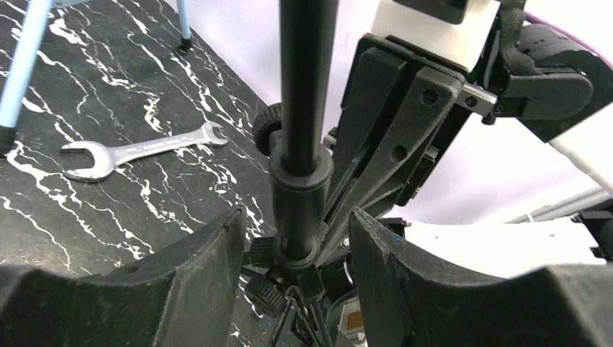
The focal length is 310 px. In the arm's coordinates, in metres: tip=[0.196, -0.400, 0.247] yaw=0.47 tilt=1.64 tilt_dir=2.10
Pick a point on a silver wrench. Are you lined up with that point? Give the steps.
Silver wrench: at (109, 157)
Spot straight below the gripper: (123, 334)
Error right in the image ≈ -0.083 m
Error up in the image ≈ 0.160 m
Image right, in the arm's axes = (cos(yaw), sin(yaw)) = (cos(0.47), sin(0.47)) = (0.892, 0.453)
Image up, in the arm's axes = (-sin(yaw), cos(yaw)) = (-0.453, 0.892)
Move = error right · image right + error up · image up = -0.083 · (0.892, 0.453) + 0.160 · (-0.453, 0.892) = (-0.147, 0.105) m
Target = tip + move = (0.196, -0.400) + (-0.147, 0.105) = (0.049, -0.295) m
Distance to move = √((-0.147)² + 0.105²) = 0.181 m
Lined up (within 0.02 m)? 0.181 ≥ 0.02, so no
